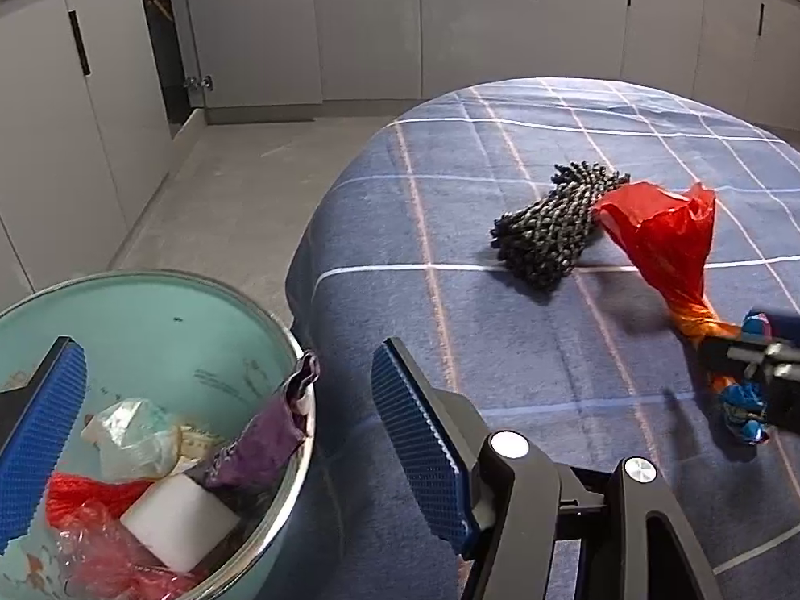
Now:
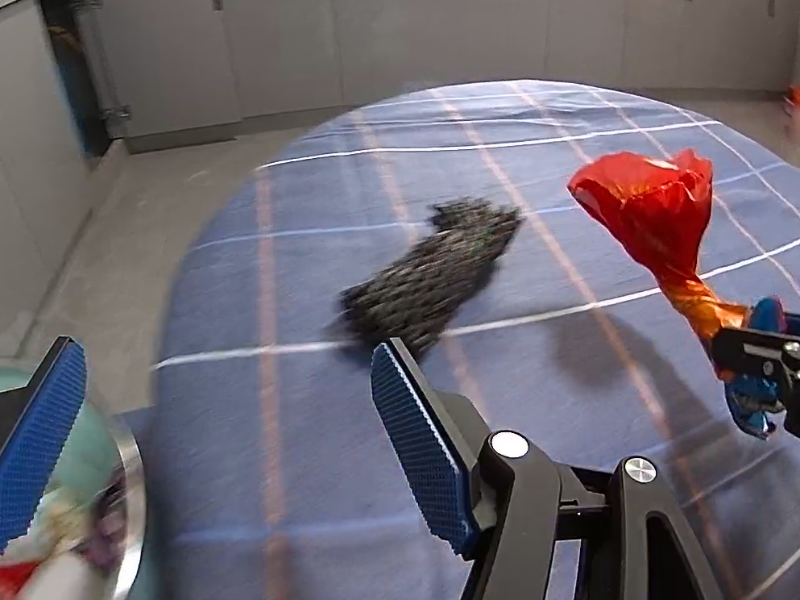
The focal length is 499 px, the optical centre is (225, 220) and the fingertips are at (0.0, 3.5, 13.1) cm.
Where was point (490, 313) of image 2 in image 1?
[609, 259]
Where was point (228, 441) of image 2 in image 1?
[404, 337]
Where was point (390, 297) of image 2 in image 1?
[539, 226]
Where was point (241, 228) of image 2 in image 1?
[385, 169]
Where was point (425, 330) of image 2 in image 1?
[566, 257]
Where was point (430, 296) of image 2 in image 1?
[569, 229]
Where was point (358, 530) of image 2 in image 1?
[526, 414]
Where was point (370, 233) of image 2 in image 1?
[500, 185]
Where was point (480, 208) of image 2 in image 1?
[599, 170]
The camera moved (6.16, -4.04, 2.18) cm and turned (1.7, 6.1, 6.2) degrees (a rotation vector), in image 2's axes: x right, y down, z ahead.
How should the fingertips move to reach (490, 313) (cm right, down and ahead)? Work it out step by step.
Match in image 1: (609, 259)
Lens distortion: too large to triangulate
Depth ≈ 22.6 cm
Right of the camera ≈ 13.5 cm
Down from the camera ≈ 4.7 cm
From the fingertips = (right, down, depth) − fingertips = (13.5, 4.7, 22.6) − (0.0, 3.5, 13.1) = (13.5, 1.2, 9.5) cm
If I closed now, would that point be between the fingertips? no
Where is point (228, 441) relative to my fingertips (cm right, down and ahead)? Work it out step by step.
Match in image 1: (404, 337)
Lens distortion: too large to triangulate
Depth ≈ 19.1 cm
Right of the camera ≈ 0.1 cm
Down from the camera ≈ 9.1 cm
From the fingertips = (right, down, depth) − fingertips = (0.1, 9.1, 19.1) − (0.0, 3.5, 13.1) = (0.1, 5.6, 6.0) cm
If I closed now, would that point be between the fingertips? no
